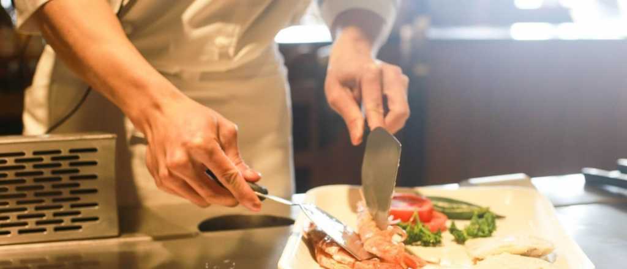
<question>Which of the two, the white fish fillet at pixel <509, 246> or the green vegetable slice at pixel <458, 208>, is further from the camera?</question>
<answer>green vegetable slice</answer>
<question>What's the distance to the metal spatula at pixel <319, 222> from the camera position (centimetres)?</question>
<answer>98.2</answer>
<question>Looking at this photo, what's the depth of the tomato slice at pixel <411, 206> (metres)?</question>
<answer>1.101</answer>
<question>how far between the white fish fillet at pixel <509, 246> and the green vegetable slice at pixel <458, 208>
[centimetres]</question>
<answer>15.7</answer>
